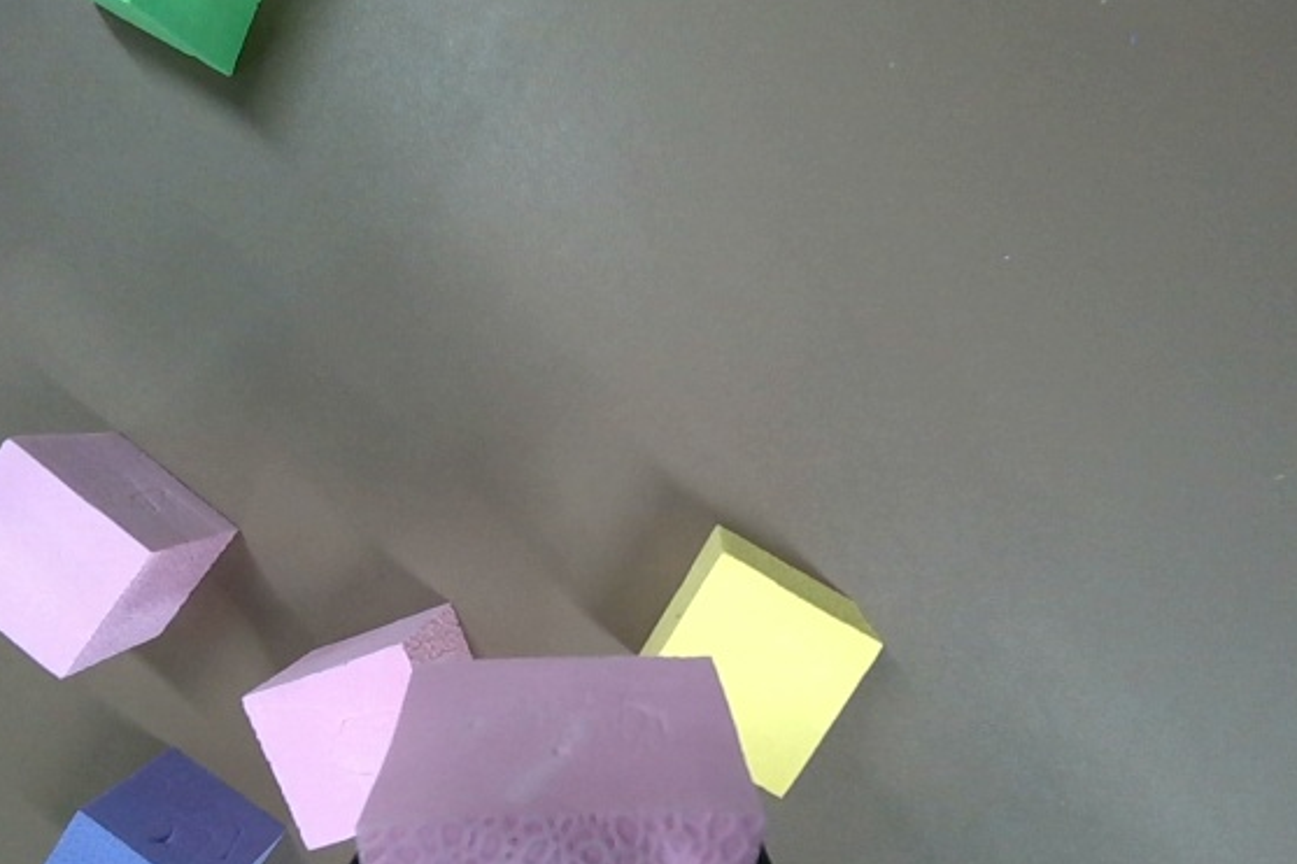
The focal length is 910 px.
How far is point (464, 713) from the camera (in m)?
0.150
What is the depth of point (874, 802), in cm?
36.0
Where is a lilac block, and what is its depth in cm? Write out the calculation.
Pixel: (71, 546)
Edge pixels: (7, 637), (145, 455)
Apparent size = sqrt((145 - 7)^2 + (637 - 455)^2) = 228 px
Actual size ≈ 8.2 cm
Distance = focal length * actual size / apparent size = 910 * 8.2 / 228 = 32.7 cm
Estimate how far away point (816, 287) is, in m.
0.331
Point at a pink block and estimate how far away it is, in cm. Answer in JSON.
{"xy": [560, 860], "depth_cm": 12.4}
